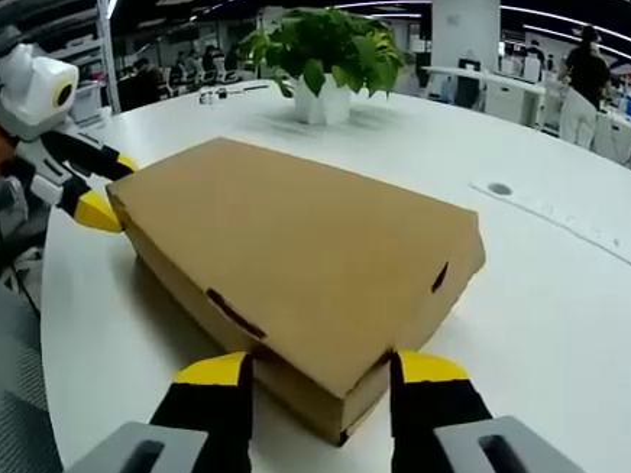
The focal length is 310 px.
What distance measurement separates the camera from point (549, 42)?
3.691 m

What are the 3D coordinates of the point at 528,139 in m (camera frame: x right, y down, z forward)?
(0.565, -0.249, 0.632)

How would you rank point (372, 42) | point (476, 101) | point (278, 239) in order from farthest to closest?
point (476, 101)
point (372, 42)
point (278, 239)

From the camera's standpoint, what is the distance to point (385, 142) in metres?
0.579

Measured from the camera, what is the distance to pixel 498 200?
378 millimetres

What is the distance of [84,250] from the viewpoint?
0.317 meters

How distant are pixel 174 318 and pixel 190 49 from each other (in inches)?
266.34

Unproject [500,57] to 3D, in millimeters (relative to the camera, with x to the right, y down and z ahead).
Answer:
(3246, -3107, 3938)

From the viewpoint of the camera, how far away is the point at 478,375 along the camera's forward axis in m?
0.179

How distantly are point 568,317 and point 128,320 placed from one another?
0.403m

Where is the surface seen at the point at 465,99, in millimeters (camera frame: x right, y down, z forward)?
(2171, -1968, 3708)

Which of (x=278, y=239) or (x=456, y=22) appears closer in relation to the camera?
(x=278, y=239)

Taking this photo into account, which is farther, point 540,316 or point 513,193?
point 513,193

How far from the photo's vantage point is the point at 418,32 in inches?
188.19

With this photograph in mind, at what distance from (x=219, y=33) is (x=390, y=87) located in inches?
253.47

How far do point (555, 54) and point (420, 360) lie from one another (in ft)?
22.550

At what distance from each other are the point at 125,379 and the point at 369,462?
183 millimetres

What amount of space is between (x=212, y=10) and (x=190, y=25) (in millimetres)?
553

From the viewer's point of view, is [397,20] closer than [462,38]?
No

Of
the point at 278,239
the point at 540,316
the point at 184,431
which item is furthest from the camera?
the point at 540,316

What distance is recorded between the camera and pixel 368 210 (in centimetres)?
18.0

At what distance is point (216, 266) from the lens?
149 millimetres

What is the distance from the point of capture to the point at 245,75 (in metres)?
4.975
